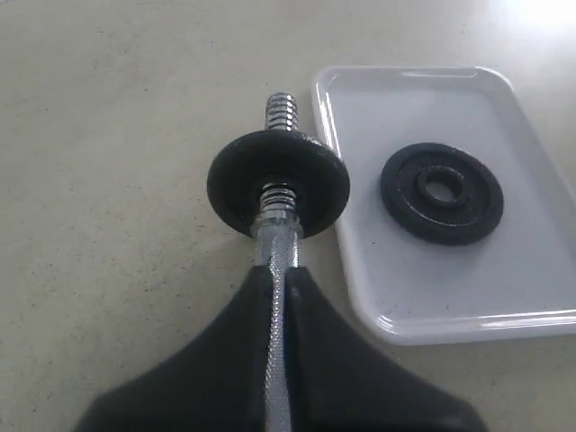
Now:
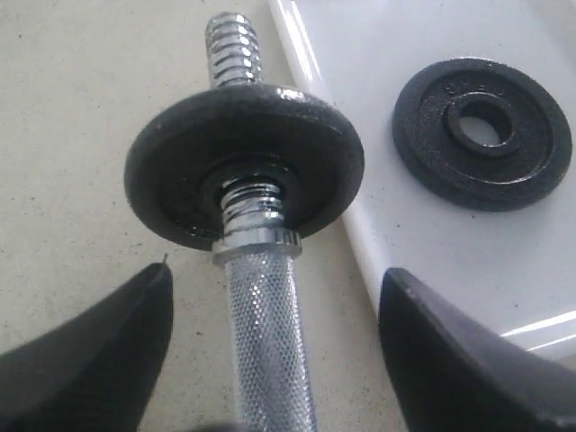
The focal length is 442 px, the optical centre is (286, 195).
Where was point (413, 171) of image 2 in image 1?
[390, 210]
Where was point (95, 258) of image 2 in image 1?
[173, 230]
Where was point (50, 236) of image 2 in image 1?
[147, 212]
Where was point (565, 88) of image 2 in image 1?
[508, 174]
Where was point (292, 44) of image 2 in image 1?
[323, 119]
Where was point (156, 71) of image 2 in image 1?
[229, 123]
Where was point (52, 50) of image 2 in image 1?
[165, 101]
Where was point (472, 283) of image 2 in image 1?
[417, 287]
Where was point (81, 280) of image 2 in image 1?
[162, 241]
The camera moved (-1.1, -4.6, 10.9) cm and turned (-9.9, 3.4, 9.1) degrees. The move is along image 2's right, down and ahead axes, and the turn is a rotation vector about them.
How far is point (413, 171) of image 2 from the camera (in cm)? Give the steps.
Same point in image 1: (390, 210)
Lens distortion: small
With the camera's turn undone = (390, 210) rotated by (9.9, -3.4, -9.1) degrees = (359, 119)
Disparity in x = 359 - 413 = -54 px
Pixels from centre = 359 - 286 = 73 px
Depth = (focal length * move right - pixels from centre * move ahead) / disparity = (442 * (-1.1) - 73 * 10.9) / (-54) = (-486.2 - 795.7) / (-54) = -1281.9 / (-54) = 23.7 cm
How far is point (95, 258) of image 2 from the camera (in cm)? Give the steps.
Same point in image 1: (173, 230)
Lens distortion: small
With the camera's turn undone = (173, 230) rotated by (9.9, -3.4, -9.1) degrees = (146, 174)
Disparity in y = 174 - 258 = -84 px
Pixels from centre = 174 - 195 = -21 px
Depth = (focal length * move down - pixels from centre * move ahead) / disparity = (442 * (-4.6) - (-21) * 10.9) / (-84) = (-2033.2 - (-228.9)) / (-84) = -1804.3 / (-84) = 21.5 cm
